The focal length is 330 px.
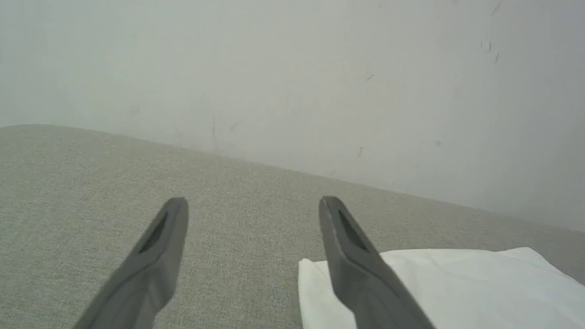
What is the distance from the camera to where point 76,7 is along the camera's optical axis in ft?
1.597

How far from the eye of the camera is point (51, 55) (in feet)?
1.702

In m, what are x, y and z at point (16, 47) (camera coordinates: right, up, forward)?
(-0.462, 0.196, 0.511)

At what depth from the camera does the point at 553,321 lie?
10.94 inches

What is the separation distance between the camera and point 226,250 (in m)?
0.267

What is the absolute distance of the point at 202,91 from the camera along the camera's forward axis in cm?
55.1

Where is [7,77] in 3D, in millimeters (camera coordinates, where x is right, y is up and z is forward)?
(-497, 152, 533)

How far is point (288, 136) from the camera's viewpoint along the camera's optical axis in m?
0.591

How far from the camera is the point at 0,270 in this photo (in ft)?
0.675

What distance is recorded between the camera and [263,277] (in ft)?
0.820

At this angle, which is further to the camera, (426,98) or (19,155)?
(426,98)

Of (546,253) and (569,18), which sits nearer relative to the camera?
(546,253)

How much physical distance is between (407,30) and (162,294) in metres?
0.531

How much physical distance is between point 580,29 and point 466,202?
1.079ft

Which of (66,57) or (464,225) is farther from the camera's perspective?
(66,57)

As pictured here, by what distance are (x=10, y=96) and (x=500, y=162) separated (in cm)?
88.3

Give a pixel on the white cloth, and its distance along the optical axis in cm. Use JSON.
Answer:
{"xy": [485, 323], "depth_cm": 25.9}

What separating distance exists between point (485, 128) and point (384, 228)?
352 millimetres

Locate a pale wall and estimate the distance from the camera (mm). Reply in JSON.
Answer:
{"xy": [269, 25], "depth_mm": 505}
